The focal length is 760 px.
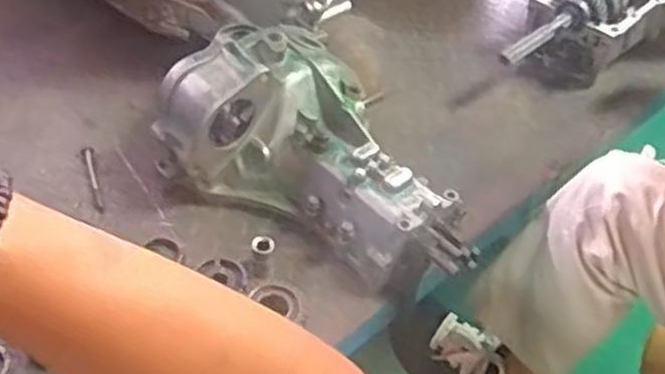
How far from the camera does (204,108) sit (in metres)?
0.80

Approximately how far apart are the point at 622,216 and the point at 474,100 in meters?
0.28

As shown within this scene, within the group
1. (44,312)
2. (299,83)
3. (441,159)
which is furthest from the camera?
(441,159)

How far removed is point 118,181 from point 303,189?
22.5 cm

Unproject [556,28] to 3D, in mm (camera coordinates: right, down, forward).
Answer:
(309, -222, 1075)

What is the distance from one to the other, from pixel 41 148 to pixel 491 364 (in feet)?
2.30

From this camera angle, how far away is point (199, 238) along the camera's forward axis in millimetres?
830

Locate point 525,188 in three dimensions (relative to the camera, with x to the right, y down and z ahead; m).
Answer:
(0.234, -0.001, 0.960)

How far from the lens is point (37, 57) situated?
42.58 inches

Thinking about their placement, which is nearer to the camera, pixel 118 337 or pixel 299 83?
pixel 118 337

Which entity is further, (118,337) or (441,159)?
(441,159)

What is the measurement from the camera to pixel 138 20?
1.15m

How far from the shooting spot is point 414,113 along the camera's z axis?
103.5cm

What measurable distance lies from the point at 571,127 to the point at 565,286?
0.747ft

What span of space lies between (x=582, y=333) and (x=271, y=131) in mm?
476

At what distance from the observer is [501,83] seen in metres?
1.12

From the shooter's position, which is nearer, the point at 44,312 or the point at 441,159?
the point at 44,312

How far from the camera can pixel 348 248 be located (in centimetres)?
81.8

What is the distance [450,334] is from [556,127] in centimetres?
35.6

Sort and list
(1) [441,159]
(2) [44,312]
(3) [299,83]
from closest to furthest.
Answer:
(2) [44,312], (3) [299,83], (1) [441,159]

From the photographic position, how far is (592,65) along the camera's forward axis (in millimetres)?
1096

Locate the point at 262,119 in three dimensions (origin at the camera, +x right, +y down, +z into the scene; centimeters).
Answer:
(-8.0, -7.7, 85.4)

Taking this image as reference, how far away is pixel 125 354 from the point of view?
309mm
